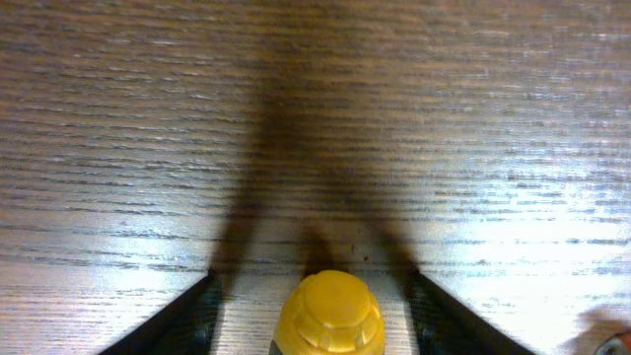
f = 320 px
1. Which is at less depth: point (38,234) or point (235,21)?
point (235,21)
2. Find out if point (374,106) is farther than 4 cm from the camera
(Y/N)
Y
3. Could you estimate how far point (108,39) is from the camera?
~6.8 cm
4. Estimate depth: point (245,207).
~8.6 cm
5. Need depth of point (445,243) from the camera.
~9.0 cm
6. If I'm looking through this camera, how far away is point (380,157)?
~7.9 cm
